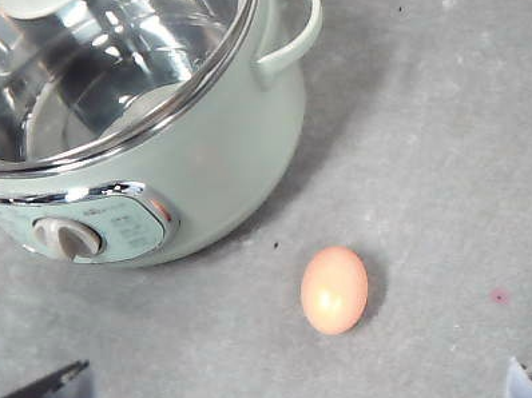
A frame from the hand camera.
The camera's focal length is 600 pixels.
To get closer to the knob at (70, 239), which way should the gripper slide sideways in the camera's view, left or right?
left
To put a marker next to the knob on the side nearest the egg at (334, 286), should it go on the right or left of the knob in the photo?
right
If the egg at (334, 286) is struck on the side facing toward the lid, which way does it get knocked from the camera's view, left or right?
right
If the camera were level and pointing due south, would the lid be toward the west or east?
east
